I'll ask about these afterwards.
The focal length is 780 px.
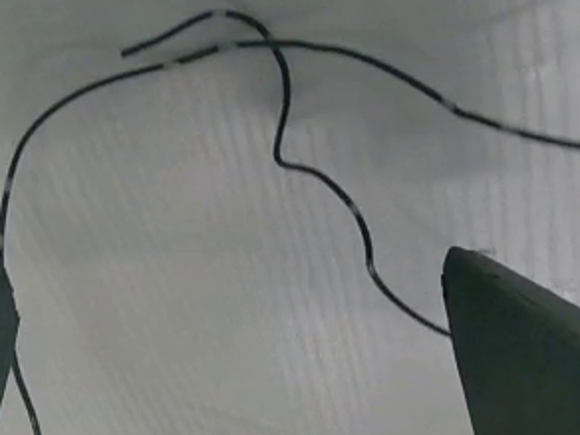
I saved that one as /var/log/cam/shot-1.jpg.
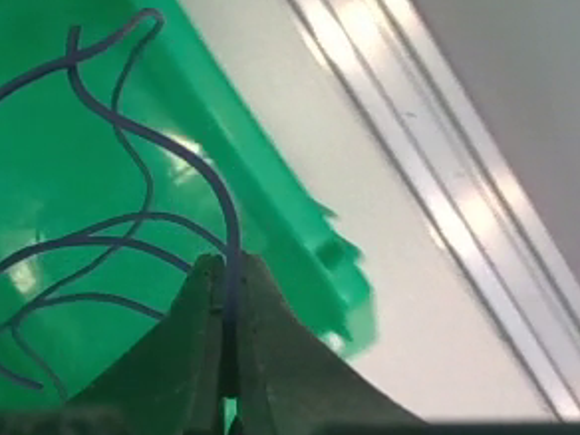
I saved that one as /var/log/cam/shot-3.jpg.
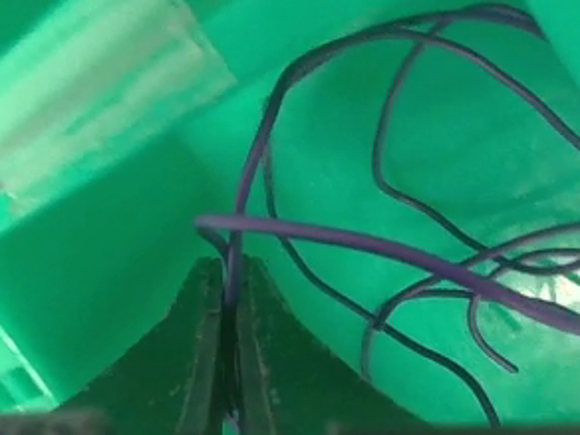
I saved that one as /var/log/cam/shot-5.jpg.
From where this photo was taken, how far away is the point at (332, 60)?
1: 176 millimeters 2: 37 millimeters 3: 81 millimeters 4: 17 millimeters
1: 176 millimeters
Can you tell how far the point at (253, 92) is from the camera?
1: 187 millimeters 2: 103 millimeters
1: 187 millimeters
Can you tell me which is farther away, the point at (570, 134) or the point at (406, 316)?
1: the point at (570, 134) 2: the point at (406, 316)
2: the point at (406, 316)
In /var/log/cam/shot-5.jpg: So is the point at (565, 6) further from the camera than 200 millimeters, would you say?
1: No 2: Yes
1: No
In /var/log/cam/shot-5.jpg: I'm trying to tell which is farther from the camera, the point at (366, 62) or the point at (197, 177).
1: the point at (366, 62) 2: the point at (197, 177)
2: the point at (197, 177)
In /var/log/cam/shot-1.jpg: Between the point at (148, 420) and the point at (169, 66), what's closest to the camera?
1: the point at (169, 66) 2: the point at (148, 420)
1: the point at (169, 66)
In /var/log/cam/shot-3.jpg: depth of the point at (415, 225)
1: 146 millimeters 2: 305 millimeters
2: 305 millimeters
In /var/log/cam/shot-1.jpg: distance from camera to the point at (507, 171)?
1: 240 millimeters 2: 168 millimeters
2: 168 millimeters
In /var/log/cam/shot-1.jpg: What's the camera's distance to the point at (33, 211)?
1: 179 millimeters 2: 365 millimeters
1: 179 millimeters
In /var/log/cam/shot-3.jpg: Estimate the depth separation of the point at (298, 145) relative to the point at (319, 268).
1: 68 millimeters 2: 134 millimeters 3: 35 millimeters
1: 68 millimeters
